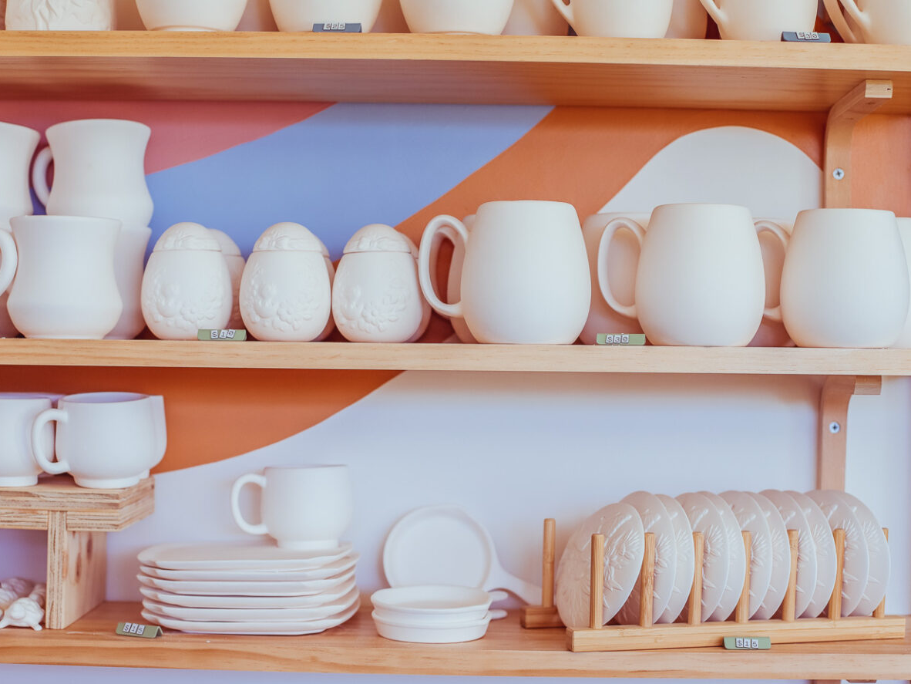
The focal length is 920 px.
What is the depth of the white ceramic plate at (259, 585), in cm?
112.9
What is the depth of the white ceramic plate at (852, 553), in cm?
114.4
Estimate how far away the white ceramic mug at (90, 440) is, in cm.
115.4
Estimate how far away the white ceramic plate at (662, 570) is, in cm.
110.0
